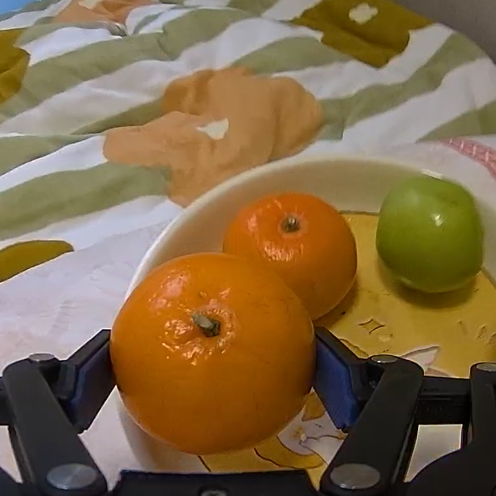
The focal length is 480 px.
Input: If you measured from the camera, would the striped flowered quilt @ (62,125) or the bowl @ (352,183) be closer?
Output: The bowl
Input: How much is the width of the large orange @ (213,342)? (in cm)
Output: 5.8 cm
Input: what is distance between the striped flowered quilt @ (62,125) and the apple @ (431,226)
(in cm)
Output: 57.6 cm
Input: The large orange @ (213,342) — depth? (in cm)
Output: 12.4 cm
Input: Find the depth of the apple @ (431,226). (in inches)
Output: 7.5 in
